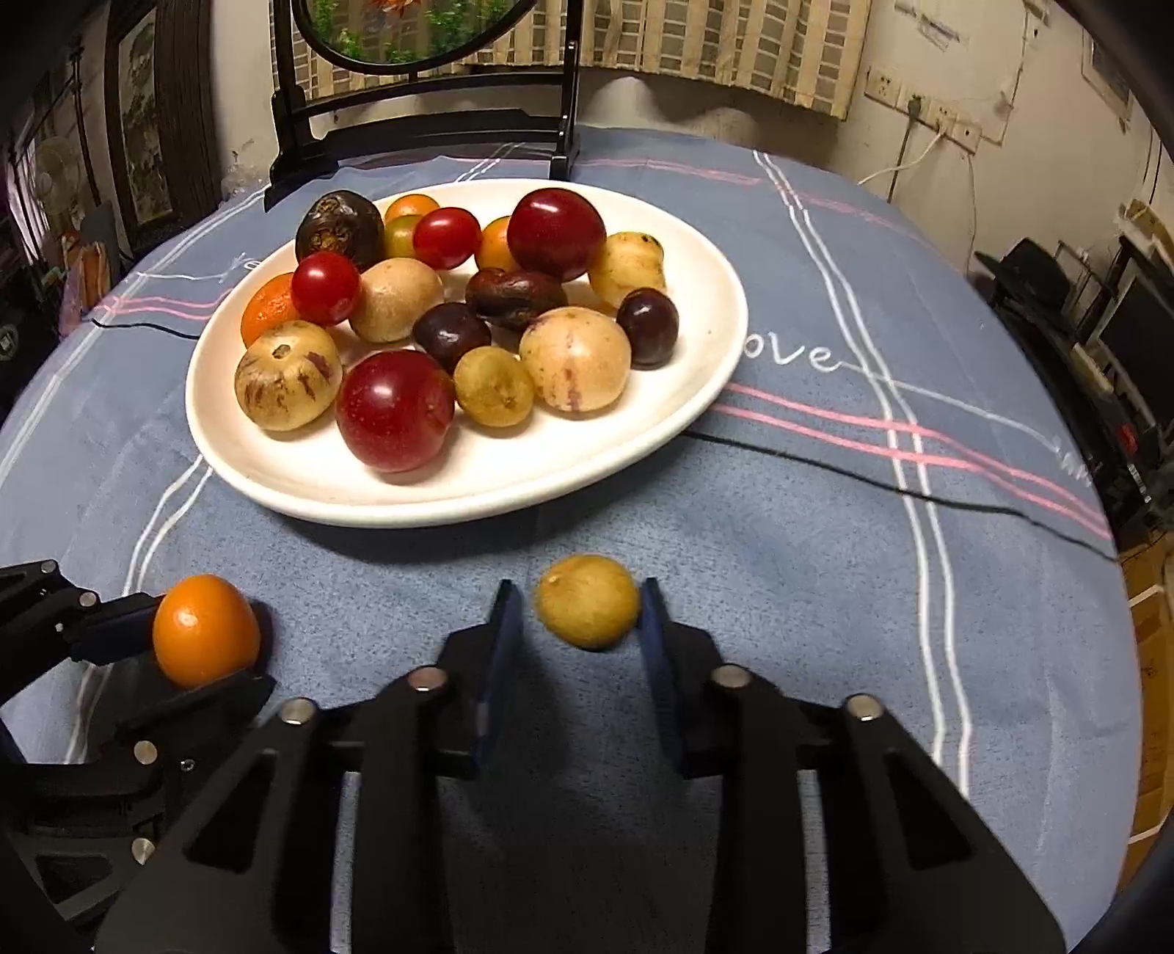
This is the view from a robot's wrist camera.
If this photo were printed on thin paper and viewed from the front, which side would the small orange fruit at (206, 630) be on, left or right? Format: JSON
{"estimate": "left"}

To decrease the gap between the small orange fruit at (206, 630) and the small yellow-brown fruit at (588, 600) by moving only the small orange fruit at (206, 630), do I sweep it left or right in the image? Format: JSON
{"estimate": "right"}

